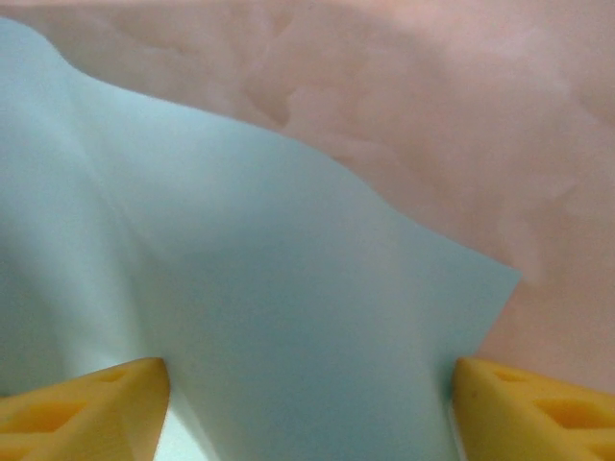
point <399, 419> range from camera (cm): 9.3
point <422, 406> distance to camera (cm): 9.3
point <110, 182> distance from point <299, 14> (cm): 6.3
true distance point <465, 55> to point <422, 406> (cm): 8.3
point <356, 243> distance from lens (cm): 9.0
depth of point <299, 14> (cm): 8.6
